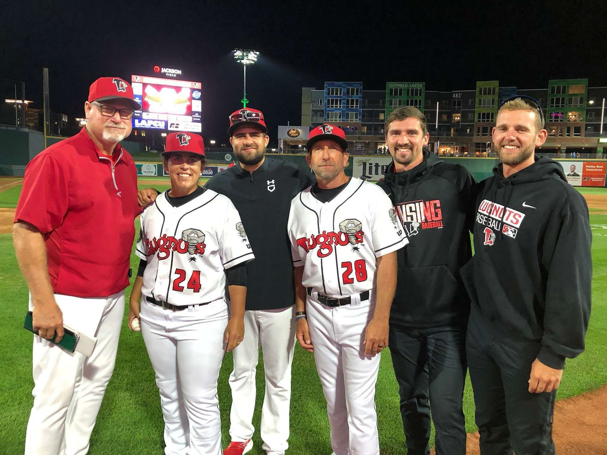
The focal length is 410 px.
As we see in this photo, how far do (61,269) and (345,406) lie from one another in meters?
1.83

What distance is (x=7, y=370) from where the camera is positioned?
12.6 ft

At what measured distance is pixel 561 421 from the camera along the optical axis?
3.31 meters

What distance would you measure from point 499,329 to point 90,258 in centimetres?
231

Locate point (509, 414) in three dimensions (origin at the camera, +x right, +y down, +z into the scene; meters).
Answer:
(1.09, 0.99, 2.20)

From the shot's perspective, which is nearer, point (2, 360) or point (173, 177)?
point (173, 177)

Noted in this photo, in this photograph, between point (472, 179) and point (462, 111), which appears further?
point (462, 111)

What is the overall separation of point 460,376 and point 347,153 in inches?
60.6

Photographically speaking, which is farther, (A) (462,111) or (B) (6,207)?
(A) (462,111)

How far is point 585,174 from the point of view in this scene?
37.4 metres

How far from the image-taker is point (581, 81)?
201 ft

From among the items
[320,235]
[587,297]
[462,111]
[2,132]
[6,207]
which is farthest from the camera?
[462,111]

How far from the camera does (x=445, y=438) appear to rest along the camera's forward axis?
2477mm

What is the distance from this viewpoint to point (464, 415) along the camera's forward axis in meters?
2.80

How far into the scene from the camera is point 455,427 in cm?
248

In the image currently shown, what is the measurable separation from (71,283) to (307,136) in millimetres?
57747

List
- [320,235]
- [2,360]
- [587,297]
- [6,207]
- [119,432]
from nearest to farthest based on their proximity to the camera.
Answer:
[587,297] → [320,235] → [119,432] → [2,360] → [6,207]

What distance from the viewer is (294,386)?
3.82 meters

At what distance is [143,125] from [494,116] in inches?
2106

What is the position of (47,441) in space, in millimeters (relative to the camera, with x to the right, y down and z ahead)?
(-1369, 1148, 2199)

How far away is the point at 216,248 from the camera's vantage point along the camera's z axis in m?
2.45

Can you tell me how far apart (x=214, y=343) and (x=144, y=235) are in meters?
0.80

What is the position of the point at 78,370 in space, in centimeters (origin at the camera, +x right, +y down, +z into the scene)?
(-127, 81, 232)
